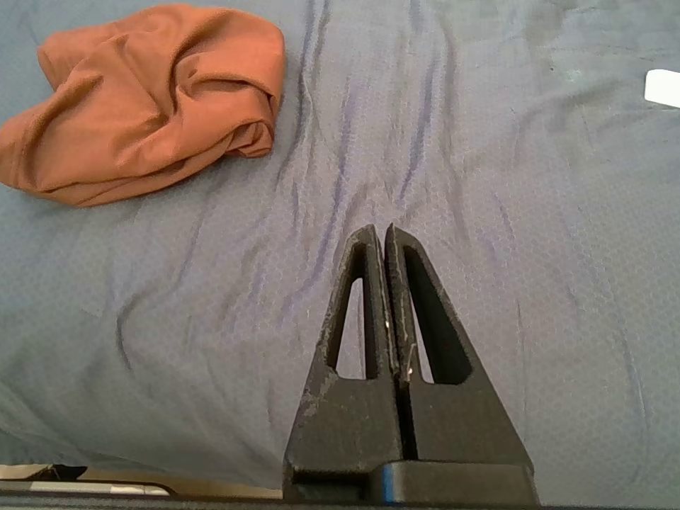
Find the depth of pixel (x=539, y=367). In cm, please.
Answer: 31 cm from the camera.
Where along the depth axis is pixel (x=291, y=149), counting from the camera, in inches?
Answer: Close to 17 in.
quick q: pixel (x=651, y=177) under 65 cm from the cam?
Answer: Yes.
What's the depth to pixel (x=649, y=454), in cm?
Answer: 30 cm or so.
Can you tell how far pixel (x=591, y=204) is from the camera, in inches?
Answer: It's 15 in away.
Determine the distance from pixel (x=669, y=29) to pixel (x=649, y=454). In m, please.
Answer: Somewhere around 0.53 m.
